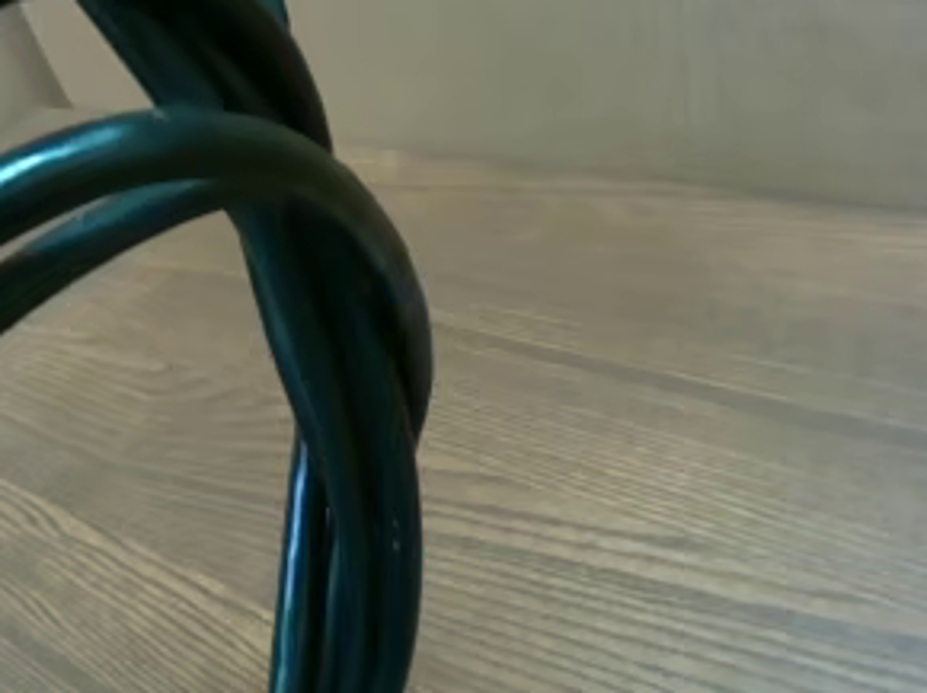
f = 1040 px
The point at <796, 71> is 8.0 cm above the tabletop.
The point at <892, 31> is 10.5 cm above the tabletop.
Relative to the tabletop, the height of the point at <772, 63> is 8.4 cm.
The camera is 39.7 cm above the tabletop.
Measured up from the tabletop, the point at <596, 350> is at 0.0 cm.
